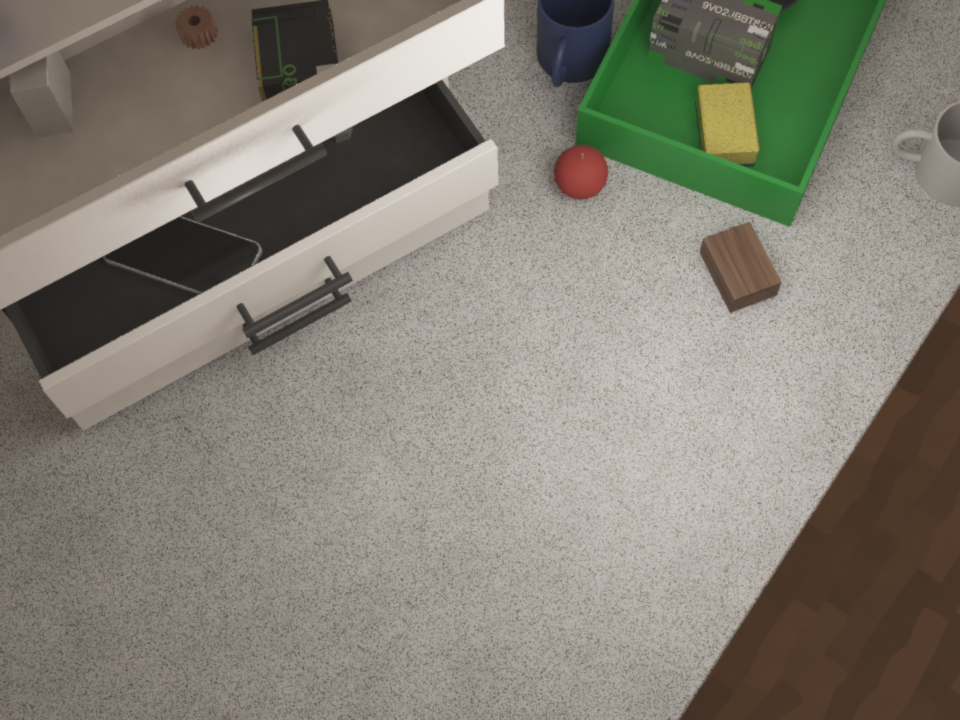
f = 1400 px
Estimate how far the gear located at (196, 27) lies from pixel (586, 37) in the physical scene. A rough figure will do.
Roughly 0.5 meters
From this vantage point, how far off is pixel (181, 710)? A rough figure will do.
Roughly 1.4 meters
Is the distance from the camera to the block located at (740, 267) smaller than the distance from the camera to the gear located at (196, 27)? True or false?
False
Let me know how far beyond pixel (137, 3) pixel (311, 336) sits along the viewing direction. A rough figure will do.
Roughly 0.4 meters
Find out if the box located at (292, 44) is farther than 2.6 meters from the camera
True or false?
False
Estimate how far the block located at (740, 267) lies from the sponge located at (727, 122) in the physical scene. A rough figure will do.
Roughly 0.2 meters
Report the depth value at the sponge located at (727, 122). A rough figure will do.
Roughly 1.6 meters
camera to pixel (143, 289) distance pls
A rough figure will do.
Roughly 1.4 meters
